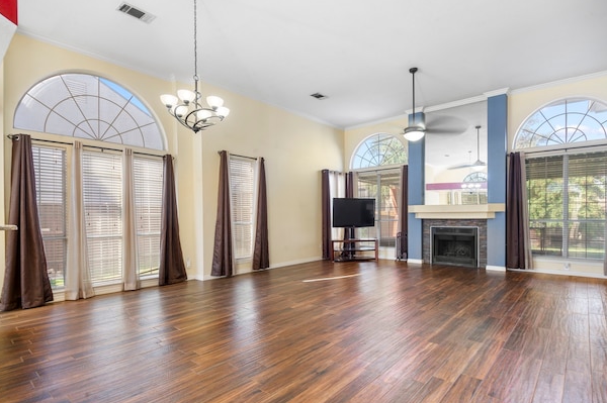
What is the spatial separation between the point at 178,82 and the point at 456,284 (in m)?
5.82

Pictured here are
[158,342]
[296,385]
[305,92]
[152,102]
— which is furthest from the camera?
[305,92]

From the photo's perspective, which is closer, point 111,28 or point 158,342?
point 158,342

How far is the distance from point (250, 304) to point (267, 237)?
2.67 m

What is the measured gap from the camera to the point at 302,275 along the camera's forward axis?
20.0 feet

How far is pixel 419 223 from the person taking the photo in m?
7.31

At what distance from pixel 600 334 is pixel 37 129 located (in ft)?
22.5

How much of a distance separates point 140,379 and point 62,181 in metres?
3.48

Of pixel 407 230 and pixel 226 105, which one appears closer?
pixel 226 105

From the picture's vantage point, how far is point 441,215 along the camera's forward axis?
6.96 meters

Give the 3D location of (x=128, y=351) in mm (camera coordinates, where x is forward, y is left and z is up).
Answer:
(2764, 1483, -1283)

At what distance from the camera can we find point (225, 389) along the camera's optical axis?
2.14m

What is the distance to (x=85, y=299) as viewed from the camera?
4.50 meters

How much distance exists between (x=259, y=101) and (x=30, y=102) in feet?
12.3

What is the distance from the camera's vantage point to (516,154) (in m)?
6.16

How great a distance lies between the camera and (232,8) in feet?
12.4

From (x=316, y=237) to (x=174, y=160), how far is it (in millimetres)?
3943

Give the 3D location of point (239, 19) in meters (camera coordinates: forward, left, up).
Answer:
(3.98, 0.79, 2.24)

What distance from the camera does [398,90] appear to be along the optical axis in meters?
6.26

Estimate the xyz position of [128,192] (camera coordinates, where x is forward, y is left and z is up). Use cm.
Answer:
(503, 269, 14)

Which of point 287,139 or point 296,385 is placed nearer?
point 296,385

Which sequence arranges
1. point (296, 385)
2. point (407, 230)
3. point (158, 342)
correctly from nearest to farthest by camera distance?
point (296, 385) < point (158, 342) < point (407, 230)

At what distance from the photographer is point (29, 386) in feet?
7.31
